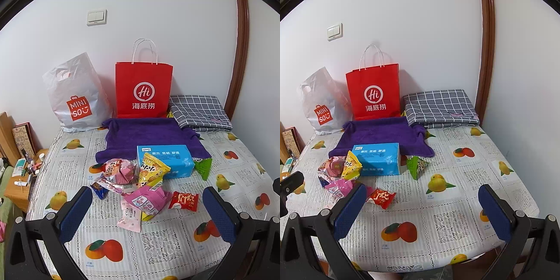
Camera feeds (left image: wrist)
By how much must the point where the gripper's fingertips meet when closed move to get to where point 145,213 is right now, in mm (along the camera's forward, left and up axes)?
(124, -3, -111)

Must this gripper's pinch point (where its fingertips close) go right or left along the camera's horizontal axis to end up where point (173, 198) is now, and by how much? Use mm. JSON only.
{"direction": "right", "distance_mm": 75}

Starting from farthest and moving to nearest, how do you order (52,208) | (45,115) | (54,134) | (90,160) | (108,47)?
1. (54,134)
2. (45,115)
3. (108,47)
4. (90,160)
5. (52,208)

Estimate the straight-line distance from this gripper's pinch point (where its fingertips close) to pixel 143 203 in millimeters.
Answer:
136

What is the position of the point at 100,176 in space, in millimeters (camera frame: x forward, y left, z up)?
(349, 112, -99)

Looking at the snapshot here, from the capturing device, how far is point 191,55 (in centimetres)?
53.7

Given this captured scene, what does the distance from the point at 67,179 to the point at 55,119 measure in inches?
17.61

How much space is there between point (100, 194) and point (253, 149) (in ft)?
2.646

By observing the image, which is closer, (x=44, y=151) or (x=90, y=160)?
(x=90, y=160)

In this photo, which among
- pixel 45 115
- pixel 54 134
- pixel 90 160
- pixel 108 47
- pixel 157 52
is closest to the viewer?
pixel 90 160

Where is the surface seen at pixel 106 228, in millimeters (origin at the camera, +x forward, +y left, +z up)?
(239, 79, -193)

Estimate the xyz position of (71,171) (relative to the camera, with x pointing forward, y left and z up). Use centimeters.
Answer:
(36.4, 21.3, -9.4)

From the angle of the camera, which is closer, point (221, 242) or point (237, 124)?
point (221, 242)

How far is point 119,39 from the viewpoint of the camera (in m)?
0.458

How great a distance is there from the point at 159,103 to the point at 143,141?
184 mm

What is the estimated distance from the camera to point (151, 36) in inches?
18.30

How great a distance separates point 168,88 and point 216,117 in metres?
0.318

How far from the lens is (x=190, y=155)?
0.359 metres

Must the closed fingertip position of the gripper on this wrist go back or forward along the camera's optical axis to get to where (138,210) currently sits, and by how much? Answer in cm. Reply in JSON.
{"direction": "forward", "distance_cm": 13.9}

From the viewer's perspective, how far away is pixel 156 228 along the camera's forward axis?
244 mm

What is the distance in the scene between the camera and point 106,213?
267 millimetres

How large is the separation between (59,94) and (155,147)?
407 mm

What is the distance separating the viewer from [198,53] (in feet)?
1.731

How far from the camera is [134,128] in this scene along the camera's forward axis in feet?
1.838

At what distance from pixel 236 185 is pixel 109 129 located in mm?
498

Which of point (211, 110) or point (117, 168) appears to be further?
point (211, 110)

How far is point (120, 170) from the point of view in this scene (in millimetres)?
293
